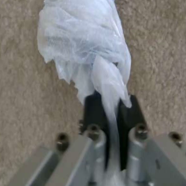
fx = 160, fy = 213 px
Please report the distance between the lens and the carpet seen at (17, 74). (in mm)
151 millimetres.

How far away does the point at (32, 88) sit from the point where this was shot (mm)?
150 millimetres.

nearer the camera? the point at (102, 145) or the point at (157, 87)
The point at (102, 145).

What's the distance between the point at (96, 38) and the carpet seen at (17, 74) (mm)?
86 millimetres.

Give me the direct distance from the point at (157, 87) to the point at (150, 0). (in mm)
56 millimetres.

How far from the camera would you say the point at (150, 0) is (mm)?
131 millimetres.

